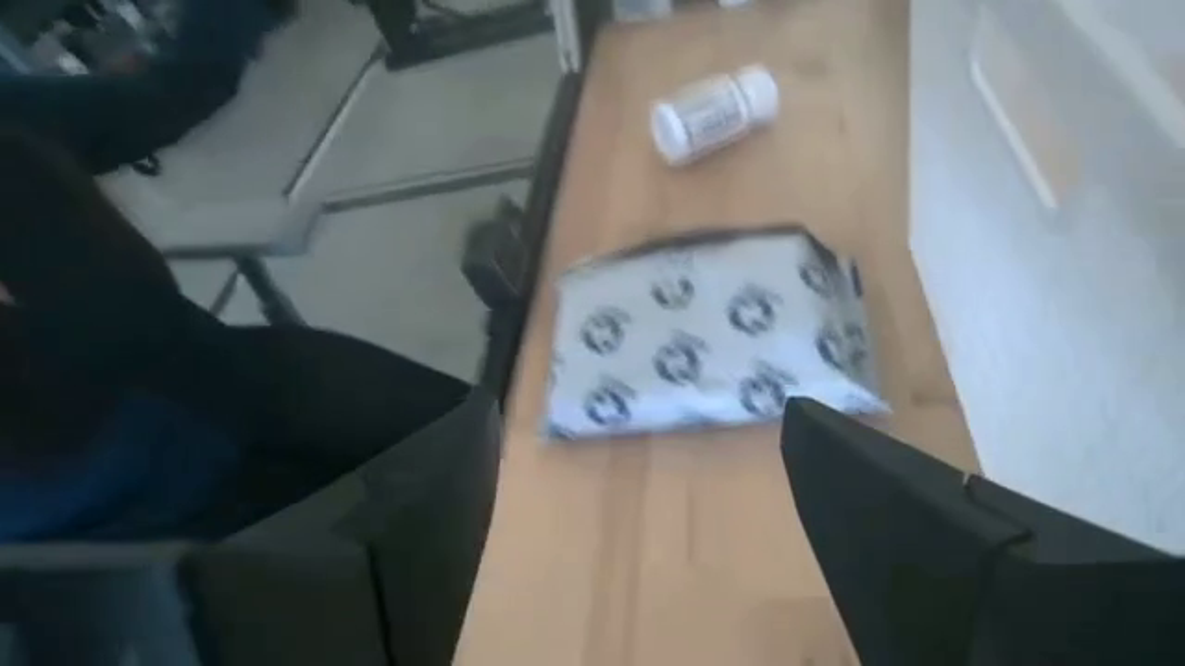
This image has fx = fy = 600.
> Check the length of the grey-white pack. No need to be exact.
Roughly 185 mm
